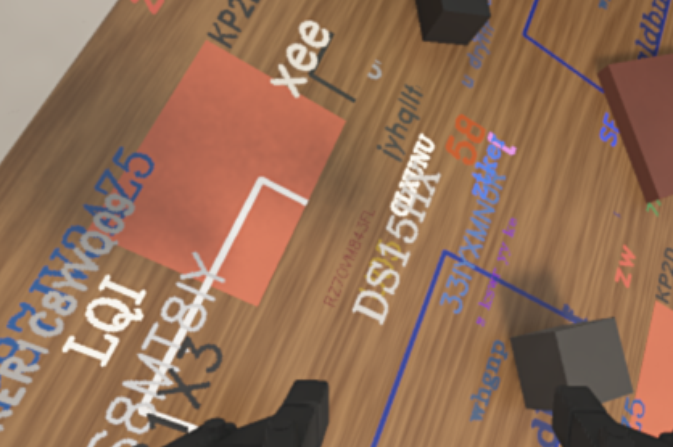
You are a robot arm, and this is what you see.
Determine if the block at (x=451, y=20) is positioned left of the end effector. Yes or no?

No.

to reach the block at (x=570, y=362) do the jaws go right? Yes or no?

Yes.

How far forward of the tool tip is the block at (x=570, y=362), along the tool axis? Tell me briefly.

Looks like 0.077 m.

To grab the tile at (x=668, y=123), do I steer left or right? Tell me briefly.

Right.

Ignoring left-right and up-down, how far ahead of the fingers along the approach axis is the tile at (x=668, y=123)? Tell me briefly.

0.199 m forward.

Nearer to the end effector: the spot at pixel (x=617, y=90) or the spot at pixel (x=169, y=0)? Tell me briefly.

The answer is the spot at pixel (x=169, y=0).

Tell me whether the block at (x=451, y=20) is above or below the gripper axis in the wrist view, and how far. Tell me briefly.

You need 0.135 m up.

